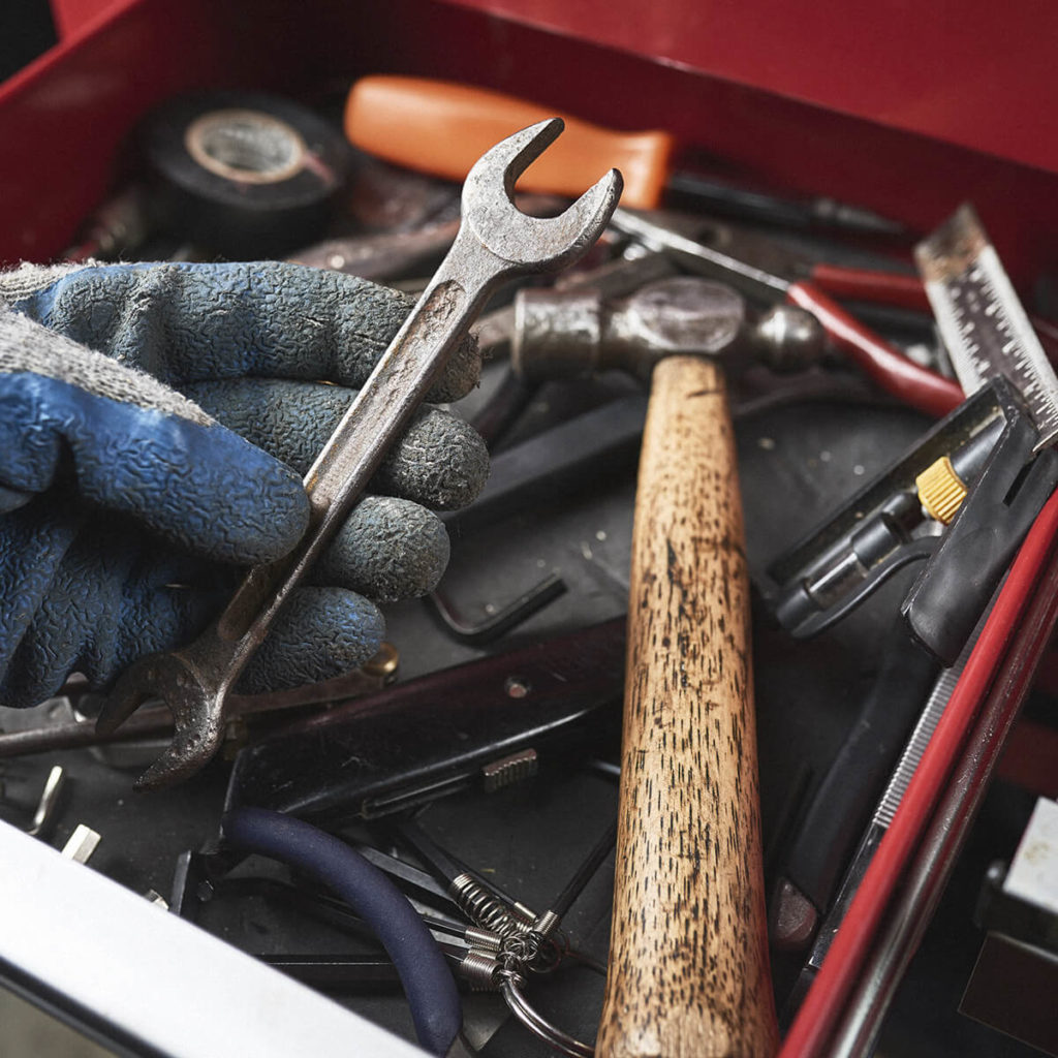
(1) Which has the larger distance to the camera, the screwdriver @ x=569, y=164 or the blue rubber grip @ x=369, y=906? Tell me briefly.
Solution: The screwdriver is farther.
(2) What is the depth value of the pliers @ x=804, y=291 (inches)? Tell me briefly.
Solution: About 20 inches from the camera.
(3) Please report the distance between the lens and the open-end wrench @ x=367, y=436. (Unit: inches) Tell me briefly.
Solution: About 15 inches from the camera.
(4) what depth is the black electrical tape roll @ x=243, y=170 at
(Unit: inches) Tell me briefly.
Solution: 22 inches from the camera.
(5) Guess how far pixel x=526, y=695 is from the lens. (Unit: inches) Tell me briefly.
Solution: That's 16 inches.
(6) Quick one: depth of pixel x=799, y=695 (inches)? Tell me briefly.
Solution: I'd estimate 17 inches.
(7) the depth at pixel x=807, y=158 (inches)? Tell me briefly.
Solution: Estimated at 21 inches.
(8) depth of pixel x=170, y=286
(Unit: inches) Tell me briefly.
Solution: Close to 16 inches.
